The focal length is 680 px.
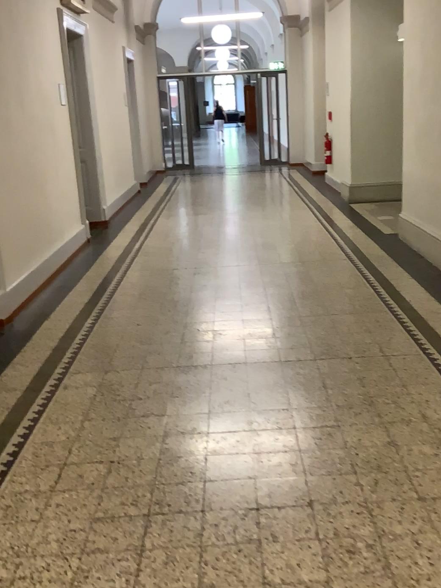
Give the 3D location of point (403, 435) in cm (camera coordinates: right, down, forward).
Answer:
(80, 62, 298)

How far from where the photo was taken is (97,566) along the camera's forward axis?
2.28 meters

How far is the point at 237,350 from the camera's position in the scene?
412 cm

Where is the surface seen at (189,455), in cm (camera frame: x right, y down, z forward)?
(-13, 69, 295)

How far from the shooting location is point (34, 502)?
267 cm

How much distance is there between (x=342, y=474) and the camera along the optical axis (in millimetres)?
2724

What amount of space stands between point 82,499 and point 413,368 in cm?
191

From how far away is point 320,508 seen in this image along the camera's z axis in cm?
251

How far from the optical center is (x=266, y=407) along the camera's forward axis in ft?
11.0

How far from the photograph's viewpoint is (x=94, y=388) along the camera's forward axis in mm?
3689

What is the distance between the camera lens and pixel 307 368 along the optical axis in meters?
3.78

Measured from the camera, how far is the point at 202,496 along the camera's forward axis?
263 cm

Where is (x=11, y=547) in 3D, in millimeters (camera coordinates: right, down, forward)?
(-714, 867, 2412)
